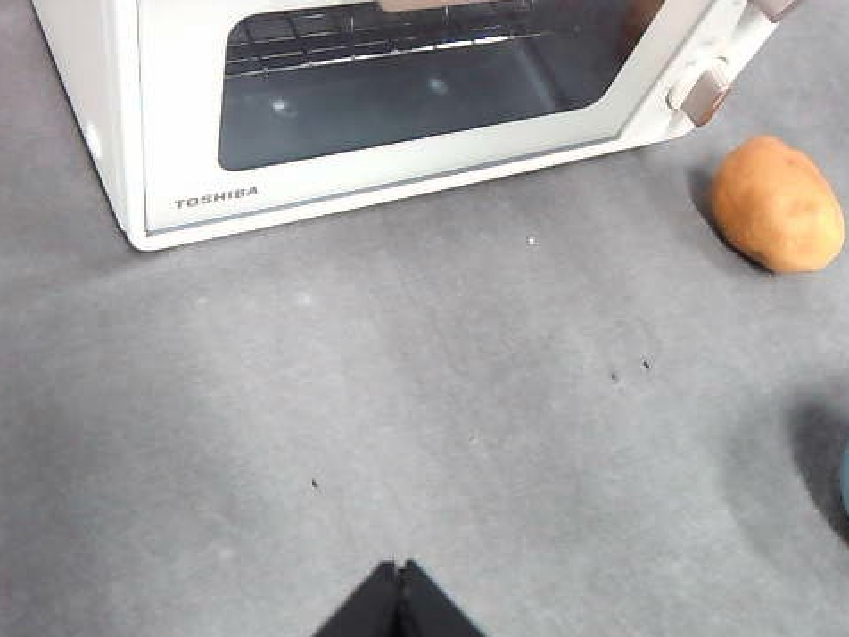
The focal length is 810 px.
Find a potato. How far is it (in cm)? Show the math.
Position in the image: (776, 206)
Opposite edges: (724, 156), (830, 262)
Apparent size = √((830 − 724)² + (262 − 156)²) = 150 px
Real size ≈ 9.6 cm
Distance from the camera = focal length × real size ÷ apparent size = 810 × 9.6 ÷ 150 = 51.8 cm
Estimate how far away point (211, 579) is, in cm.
37.2
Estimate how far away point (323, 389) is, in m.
0.42
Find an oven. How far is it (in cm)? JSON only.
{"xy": [402, 88], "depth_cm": 48.5}
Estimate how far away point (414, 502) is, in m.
0.41
